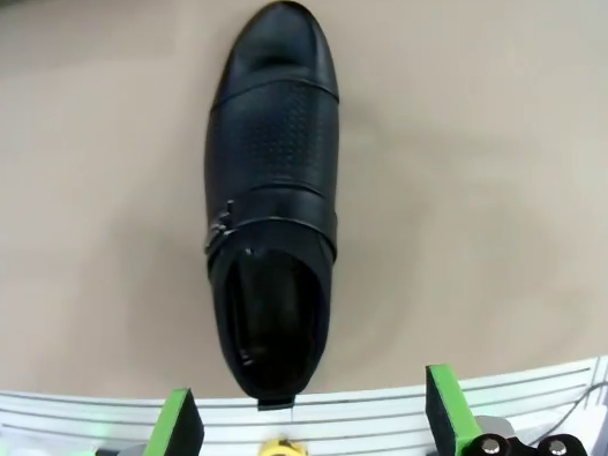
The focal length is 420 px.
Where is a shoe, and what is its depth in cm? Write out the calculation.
Pixel: (272, 127)
Endpoints: (206, 203), (333, 206)
Apparent size = √((333 - 206)² + (206 - 203)²) = 127 px
True size ≈ 8.3 cm
Depth = focal length · true size / apparent size = 420 · 8.3 / 127 = 27.4 cm
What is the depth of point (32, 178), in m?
0.293
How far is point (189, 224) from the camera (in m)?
0.314
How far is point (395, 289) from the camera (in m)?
0.340
